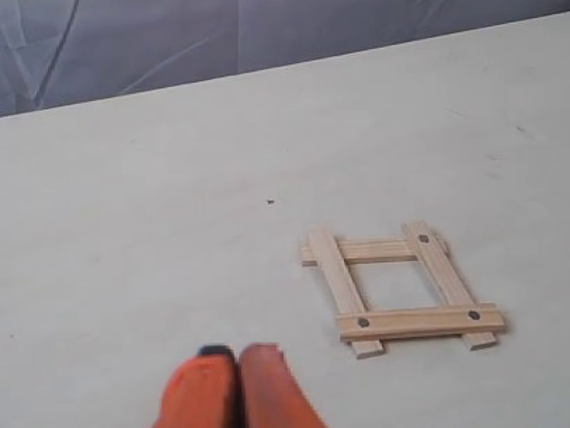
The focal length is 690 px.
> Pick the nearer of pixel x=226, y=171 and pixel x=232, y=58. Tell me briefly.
Pixel x=226, y=171.
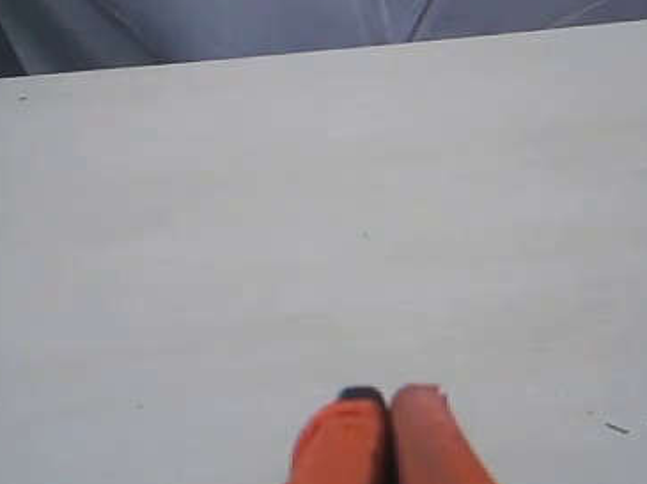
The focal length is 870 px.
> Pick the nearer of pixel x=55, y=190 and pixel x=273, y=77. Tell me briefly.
Pixel x=55, y=190.
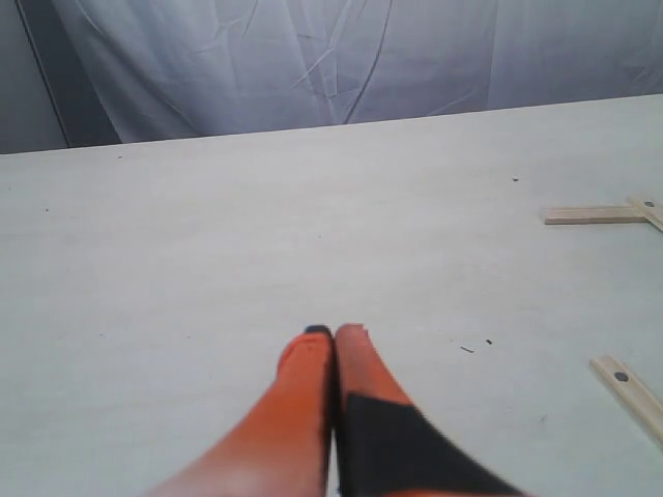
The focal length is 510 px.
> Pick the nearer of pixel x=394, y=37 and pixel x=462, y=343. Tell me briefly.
Pixel x=462, y=343.
